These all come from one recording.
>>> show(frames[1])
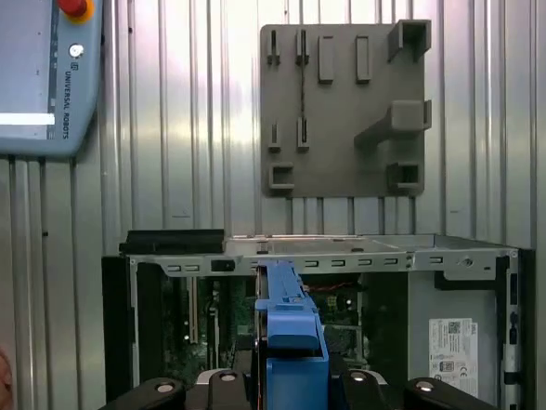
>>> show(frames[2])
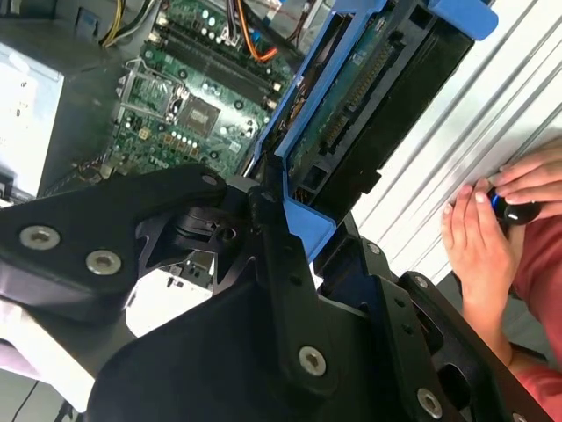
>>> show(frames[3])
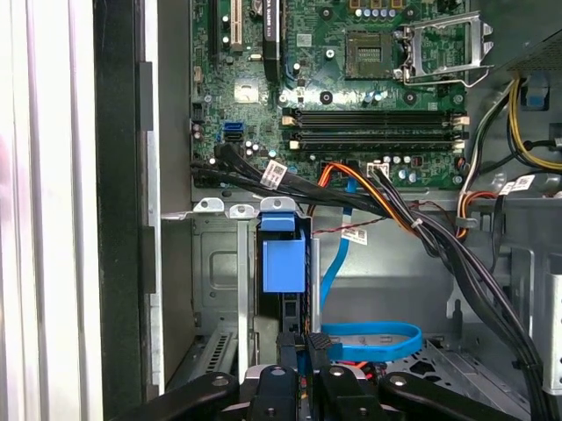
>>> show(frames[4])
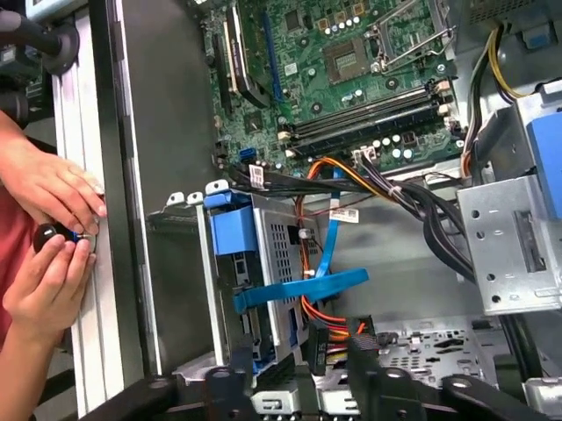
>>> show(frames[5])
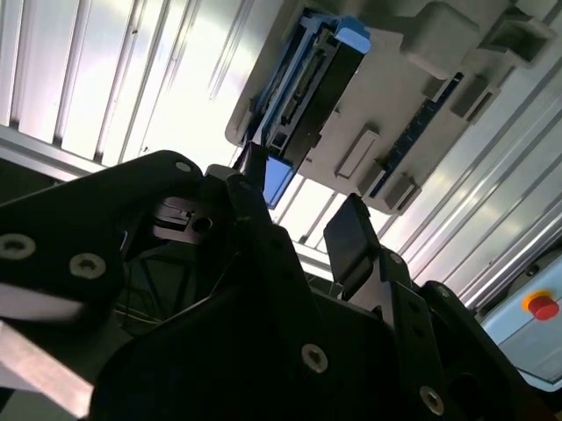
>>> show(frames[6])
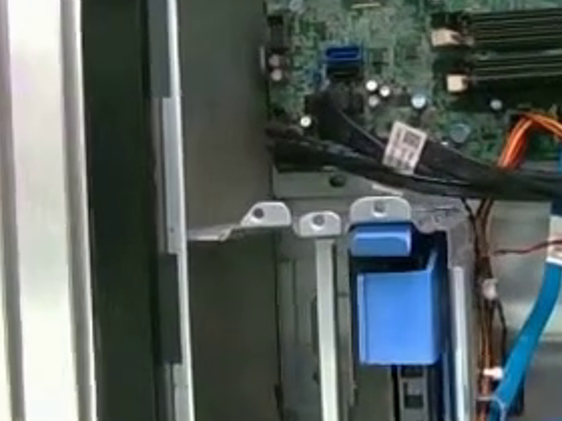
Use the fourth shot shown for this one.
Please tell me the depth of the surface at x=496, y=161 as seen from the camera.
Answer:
Maybe 22.7 cm.
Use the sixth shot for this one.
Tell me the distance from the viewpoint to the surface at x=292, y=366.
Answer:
40.0 cm or so.
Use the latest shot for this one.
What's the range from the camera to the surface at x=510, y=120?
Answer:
Its depth is about 35.1 cm.
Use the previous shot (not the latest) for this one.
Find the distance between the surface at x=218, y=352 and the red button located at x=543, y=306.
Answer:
Looks like 47.4 cm.
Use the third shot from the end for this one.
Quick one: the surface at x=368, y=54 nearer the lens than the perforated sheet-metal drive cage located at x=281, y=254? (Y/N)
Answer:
N
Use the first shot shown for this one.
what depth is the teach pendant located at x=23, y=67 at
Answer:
43.2 cm.
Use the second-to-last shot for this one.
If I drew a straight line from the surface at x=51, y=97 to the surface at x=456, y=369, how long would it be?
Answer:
Roughly 37.5 cm.
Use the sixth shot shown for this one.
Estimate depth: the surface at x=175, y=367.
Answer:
Depth: 23.9 cm.
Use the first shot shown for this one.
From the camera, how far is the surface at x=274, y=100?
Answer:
I'd estimate 46.7 cm.
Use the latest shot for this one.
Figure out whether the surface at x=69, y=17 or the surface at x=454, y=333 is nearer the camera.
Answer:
Going with the surface at x=454, y=333.
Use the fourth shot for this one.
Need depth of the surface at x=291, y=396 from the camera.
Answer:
About 19.0 cm.
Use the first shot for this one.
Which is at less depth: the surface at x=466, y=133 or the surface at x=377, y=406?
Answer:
Looks like the surface at x=377, y=406.
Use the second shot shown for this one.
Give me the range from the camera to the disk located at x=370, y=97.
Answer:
11.6 cm or so.
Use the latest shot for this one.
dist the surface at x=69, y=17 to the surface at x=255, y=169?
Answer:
About 15.5 cm, straight-line.
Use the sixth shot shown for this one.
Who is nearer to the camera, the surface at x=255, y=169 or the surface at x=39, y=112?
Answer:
The surface at x=255, y=169 is closest.
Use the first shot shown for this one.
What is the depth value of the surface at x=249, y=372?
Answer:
Maybe 12.1 cm.
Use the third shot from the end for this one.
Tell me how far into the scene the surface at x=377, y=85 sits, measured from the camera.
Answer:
It's roughly 33.6 cm from the lens.
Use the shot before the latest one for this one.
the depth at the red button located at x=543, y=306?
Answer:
The red button located at x=543, y=306 sits about 40.5 cm away.
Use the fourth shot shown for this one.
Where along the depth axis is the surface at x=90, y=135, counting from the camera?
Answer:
Maybe 51.8 cm.
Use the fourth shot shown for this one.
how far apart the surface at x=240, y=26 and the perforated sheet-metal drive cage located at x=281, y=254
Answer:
I'd say 21.8 cm.
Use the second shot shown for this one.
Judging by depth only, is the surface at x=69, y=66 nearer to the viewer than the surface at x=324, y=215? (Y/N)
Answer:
N
